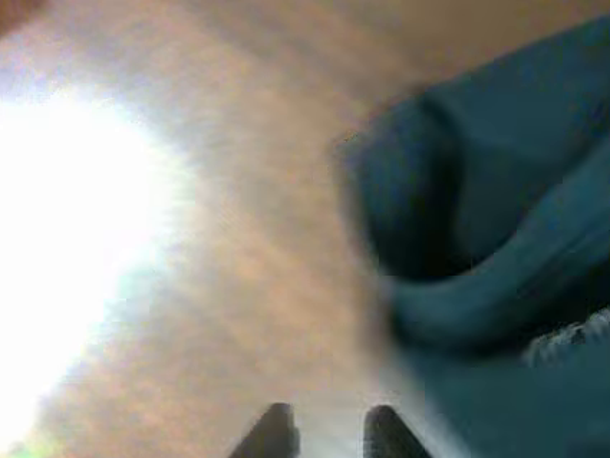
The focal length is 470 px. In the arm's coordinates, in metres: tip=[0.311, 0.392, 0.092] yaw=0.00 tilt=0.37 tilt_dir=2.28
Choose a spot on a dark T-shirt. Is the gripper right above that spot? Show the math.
Dark T-shirt: at (563, 216)
Where the gripper would land: (388, 308)
Offset right in the picture ≈ 0.061 m
Offset up in the picture ≈ 0.039 m
Picture right, in the arm's axes = (cos(yaw), sin(yaw)) = (cos(0.00), sin(0.00)) = (1.000, 0.000)
Picture up, in the arm's axes = (-sin(yaw), cos(yaw)) = (0.000, 1.000)
Move = offset right * picture right + offset up * picture up = 0.061 * (1.000, 0.000) + 0.039 * (0.000, 1.000) = (0.061, 0.039) m
Goal = tip + move = (0.311, 0.392) + (0.061, 0.039) = (0.372, 0.431) m
Length of the move = sqrt(0.061^2 + 0.039^2) = 0.072 m
Lined up (within 0.02 m)? 0.072 >= 0.02, so no
